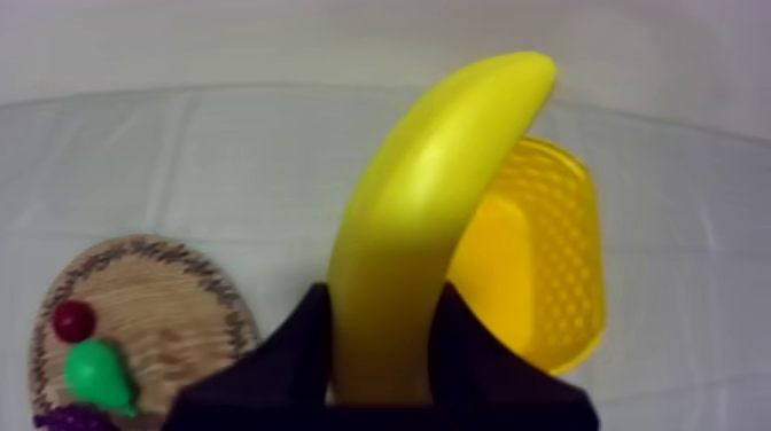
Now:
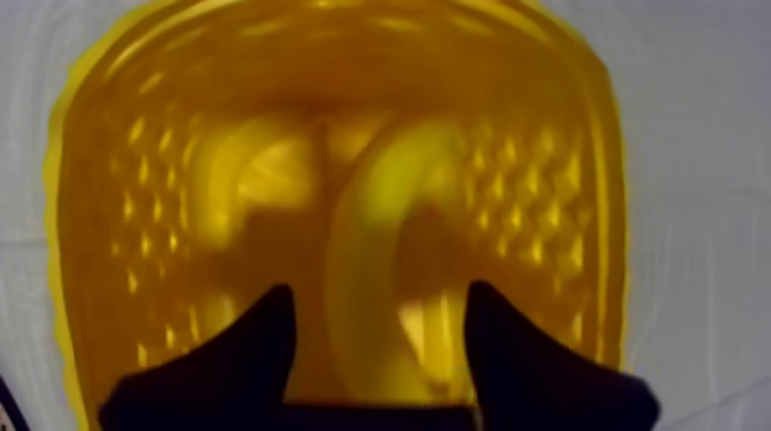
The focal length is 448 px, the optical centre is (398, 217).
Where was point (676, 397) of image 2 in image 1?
[669, 375]
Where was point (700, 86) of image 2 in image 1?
[665, 194]
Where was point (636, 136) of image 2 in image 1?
[625, 221]
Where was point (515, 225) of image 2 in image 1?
[561, 243]
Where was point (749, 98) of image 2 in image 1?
[702, 199]
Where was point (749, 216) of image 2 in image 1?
[707, 267]
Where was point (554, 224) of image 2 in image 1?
[576, 235]
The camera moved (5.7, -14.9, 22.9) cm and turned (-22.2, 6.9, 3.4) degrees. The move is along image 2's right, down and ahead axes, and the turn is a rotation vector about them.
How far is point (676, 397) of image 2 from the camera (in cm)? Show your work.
Same point in image 1: (669, 375)
Lens distortion: too large to triangulate
Depth by eye ~ 26.9 cm
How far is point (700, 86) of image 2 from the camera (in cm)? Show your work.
Same point in image 1: (665, 194)
Lens distortion: too large to triangulate
Depth by eye ~ 26.6 cm
